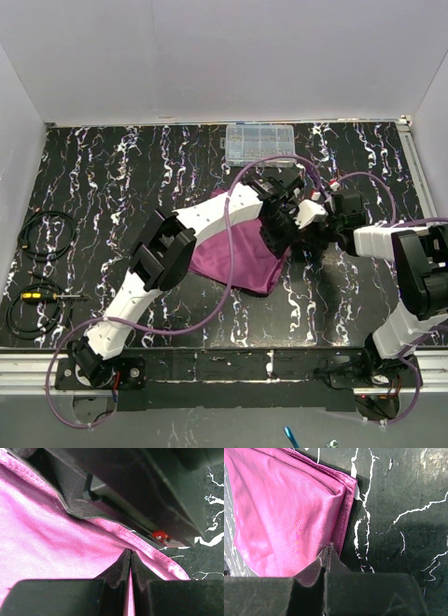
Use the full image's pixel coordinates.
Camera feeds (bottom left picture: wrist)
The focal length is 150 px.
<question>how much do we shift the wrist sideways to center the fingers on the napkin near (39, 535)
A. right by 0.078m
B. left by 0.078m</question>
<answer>B</answer>
